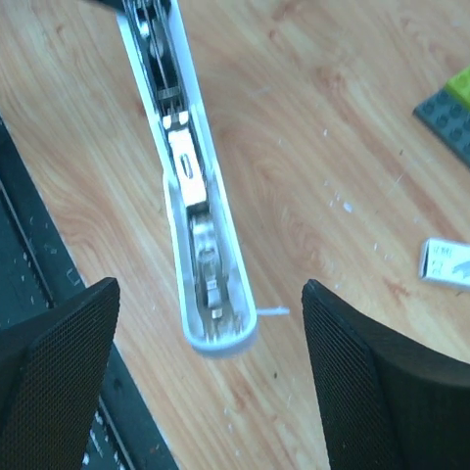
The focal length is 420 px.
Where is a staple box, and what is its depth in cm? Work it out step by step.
Pixel: (462, 266)
Opposite edges: (458, 289), (467, 245)
Apparent span = √((467 − 458)² + (289 − 245)²) = 45 px
Physical span ≈ 3.4 cm
Depth = focal length × physical span / apparent span = 420 × 3.4 / 45 = 31.7 cm
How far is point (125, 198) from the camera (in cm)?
35.2
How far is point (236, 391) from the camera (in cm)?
30.1
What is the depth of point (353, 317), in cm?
10.5
